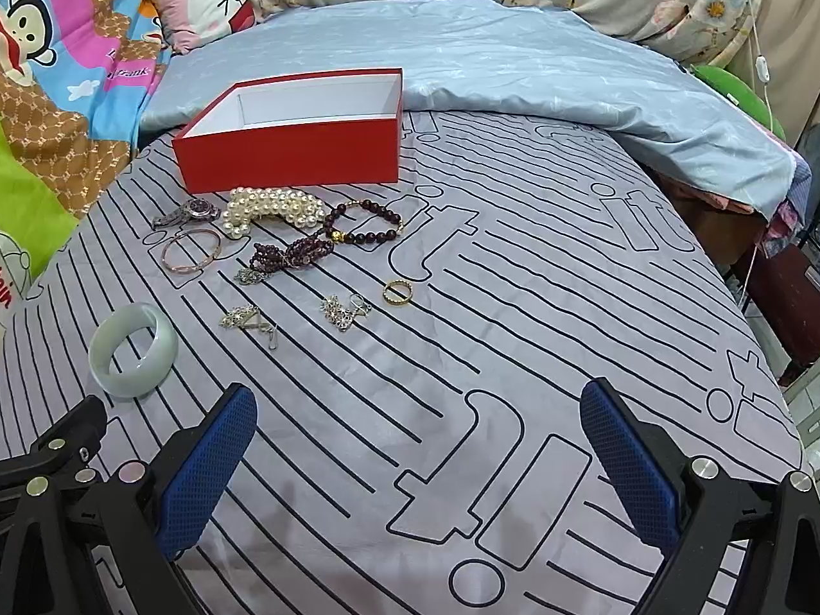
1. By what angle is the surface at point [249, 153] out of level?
about 89 deg
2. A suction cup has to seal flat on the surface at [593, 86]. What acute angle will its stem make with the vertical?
about 3 deg
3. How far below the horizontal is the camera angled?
about 50 deg
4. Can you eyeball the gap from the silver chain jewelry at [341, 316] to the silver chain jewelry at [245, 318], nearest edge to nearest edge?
about 34 mm
